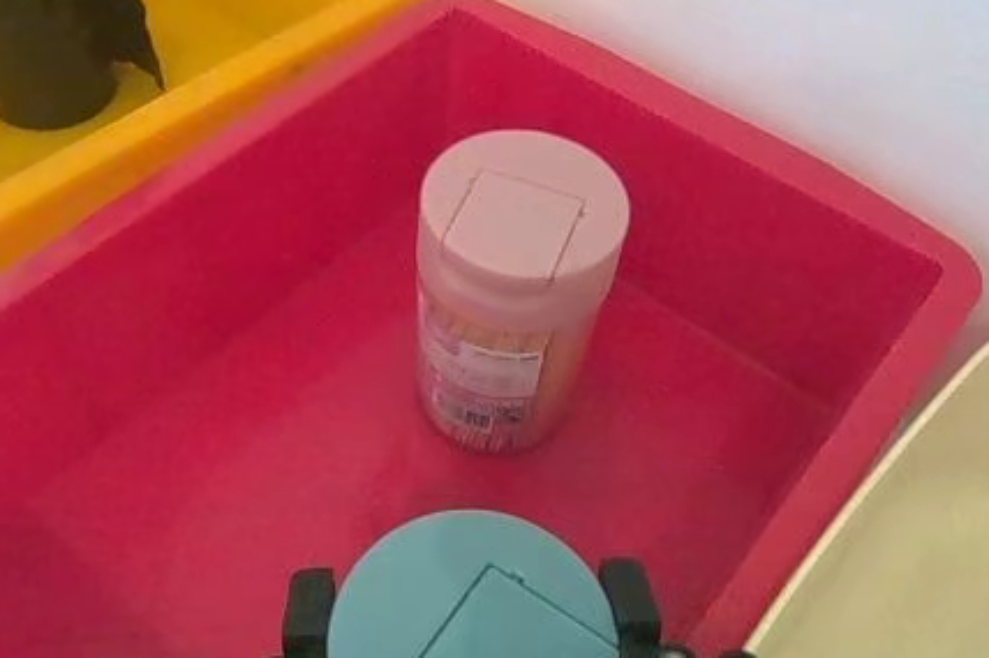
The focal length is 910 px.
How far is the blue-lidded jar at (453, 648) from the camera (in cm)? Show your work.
Actual size ≈ 4.5 cm
Edge pixels: (326, 648), (618, 648)
Size in the image = 618 − 326 = 292 px
Depth = focal length × actual size ÷ size in the image = 910 × 4.5 ÷ 292 = 14.0 cm
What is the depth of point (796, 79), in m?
0.258
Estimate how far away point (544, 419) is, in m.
0.256
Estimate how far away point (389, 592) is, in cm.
14.3
